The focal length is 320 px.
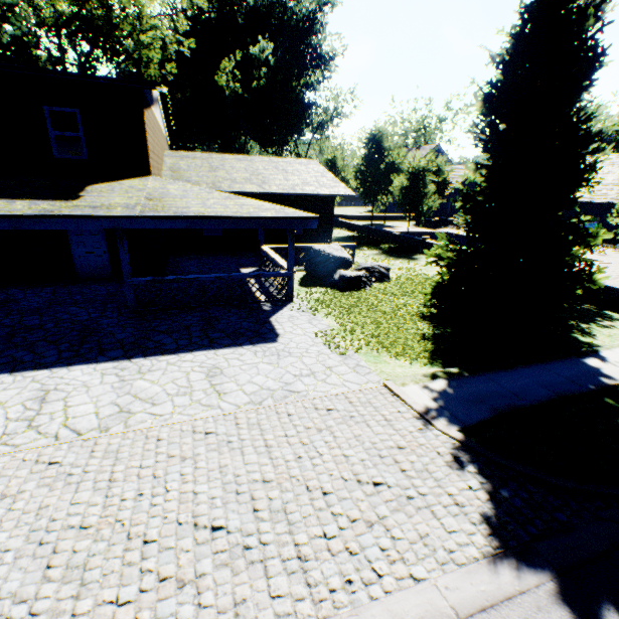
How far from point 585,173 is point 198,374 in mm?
11240

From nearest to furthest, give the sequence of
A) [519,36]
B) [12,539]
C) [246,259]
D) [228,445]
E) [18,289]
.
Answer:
[12,539], [228,445], [519,36], [18,289], [246,259]

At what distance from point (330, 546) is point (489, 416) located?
12.3ft

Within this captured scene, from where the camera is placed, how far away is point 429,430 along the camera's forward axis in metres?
5.44

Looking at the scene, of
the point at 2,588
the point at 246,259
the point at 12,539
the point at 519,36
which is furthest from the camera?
the point at 246,259

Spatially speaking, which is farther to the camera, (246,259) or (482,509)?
(246,259)

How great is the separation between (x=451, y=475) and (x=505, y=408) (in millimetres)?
2225

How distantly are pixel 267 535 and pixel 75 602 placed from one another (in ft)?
6.06

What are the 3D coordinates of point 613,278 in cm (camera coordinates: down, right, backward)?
(-160, 1545, -1661)

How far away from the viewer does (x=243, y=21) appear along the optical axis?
47607mm

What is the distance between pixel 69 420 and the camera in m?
5.36

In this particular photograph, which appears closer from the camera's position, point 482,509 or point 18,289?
point 482,509

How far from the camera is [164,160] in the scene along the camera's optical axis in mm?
19372

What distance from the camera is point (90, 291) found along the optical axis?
455 inches

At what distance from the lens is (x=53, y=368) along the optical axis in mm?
6782

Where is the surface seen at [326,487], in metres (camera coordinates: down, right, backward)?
(2.37, 0.22, -4.31)

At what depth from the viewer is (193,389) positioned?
6.33 meters

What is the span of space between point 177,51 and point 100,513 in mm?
59781

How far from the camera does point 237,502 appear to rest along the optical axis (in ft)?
13.2

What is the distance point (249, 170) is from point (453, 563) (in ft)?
68.3

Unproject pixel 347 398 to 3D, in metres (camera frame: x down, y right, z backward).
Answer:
(1.71, 0.74, -6.25)

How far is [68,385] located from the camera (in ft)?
20.5

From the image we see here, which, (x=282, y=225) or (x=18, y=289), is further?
(x=18, y=289)
